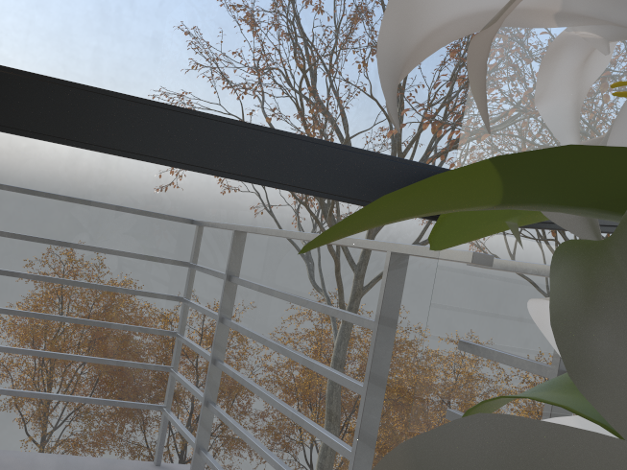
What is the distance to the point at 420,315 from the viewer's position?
4.19 metres

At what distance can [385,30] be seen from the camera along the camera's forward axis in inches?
11.0

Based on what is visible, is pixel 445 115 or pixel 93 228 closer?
pixel 93 228

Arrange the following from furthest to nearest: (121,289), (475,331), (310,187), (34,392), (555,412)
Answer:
(121,289)
(34,392)
(555,412)
(475,331)
(310,187)

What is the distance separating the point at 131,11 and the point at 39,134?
8.81ft

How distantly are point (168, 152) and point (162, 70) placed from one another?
8.61 feet

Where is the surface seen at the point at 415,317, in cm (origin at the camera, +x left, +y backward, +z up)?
(-49, -415, -40)

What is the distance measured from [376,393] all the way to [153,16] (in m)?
3.59

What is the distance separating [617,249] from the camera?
217mm

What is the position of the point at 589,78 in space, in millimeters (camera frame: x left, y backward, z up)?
(-120, -375, 68)

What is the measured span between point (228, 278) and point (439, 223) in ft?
22.3

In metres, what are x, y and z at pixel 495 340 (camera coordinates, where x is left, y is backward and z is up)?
(-0.79, -3.71, -0.46)

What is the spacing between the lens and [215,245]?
12.5 feet

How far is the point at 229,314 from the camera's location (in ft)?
23.2

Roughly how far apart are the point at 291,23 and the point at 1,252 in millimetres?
18940

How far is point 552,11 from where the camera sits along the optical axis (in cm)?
29

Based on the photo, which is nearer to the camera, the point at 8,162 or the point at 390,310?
the point at 8,162

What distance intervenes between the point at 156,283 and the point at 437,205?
361cm

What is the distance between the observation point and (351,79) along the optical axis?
4138 millimetres

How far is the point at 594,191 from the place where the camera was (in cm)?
22

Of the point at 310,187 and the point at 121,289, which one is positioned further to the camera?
the point at 121,289

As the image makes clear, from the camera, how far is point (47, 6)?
11.7 ft

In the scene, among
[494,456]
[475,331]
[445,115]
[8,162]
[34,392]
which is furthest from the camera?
[445,115]
